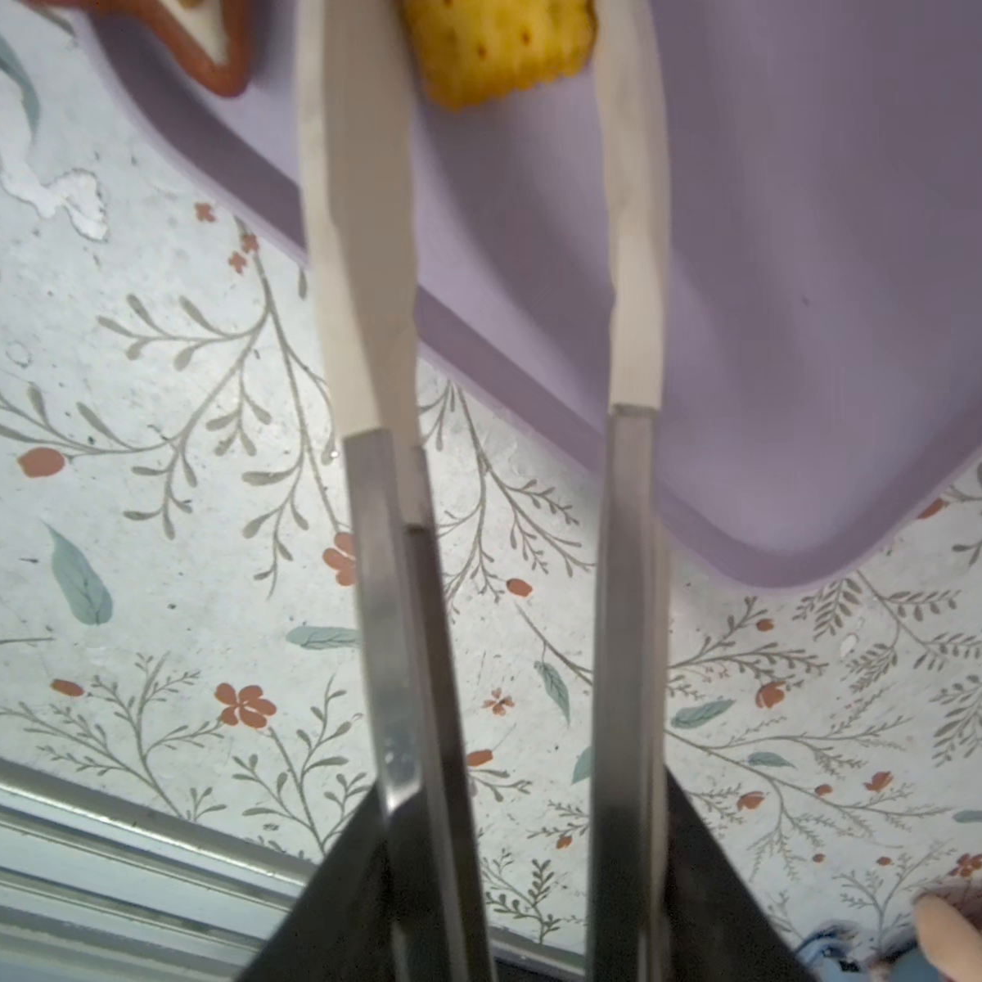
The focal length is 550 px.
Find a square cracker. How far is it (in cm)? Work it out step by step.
Location: (500, 41)
Edges: (415, 55), (590, 55)
Span in the image = 590 - 415 = 175 px
Actual span: about 3.3 cm
Distance = focal length * actual span / span in the image = 550 * 3.3 / 175 = 10.4 cm
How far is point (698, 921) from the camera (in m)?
0.065
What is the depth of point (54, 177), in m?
0.112
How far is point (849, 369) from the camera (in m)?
0.150
